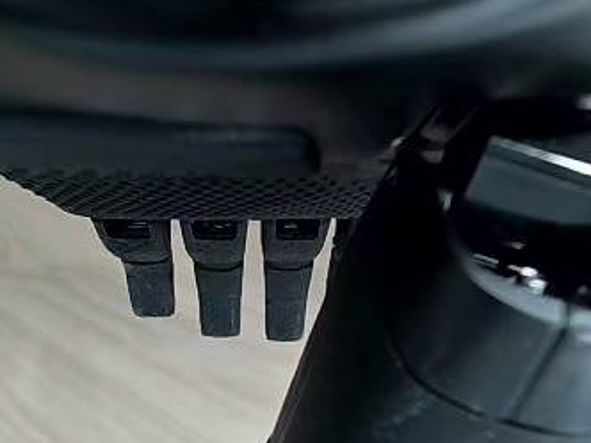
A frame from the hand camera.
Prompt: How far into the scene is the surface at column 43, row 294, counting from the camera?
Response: 16.0 in.

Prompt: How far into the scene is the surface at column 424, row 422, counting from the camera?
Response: 1.9 in.

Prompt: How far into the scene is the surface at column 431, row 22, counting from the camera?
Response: 2.0 in.

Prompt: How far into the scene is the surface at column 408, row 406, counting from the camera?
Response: 1.9 in.

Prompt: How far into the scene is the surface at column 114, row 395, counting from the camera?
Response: 12.8 in.

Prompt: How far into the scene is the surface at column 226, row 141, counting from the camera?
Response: 2.5 in.

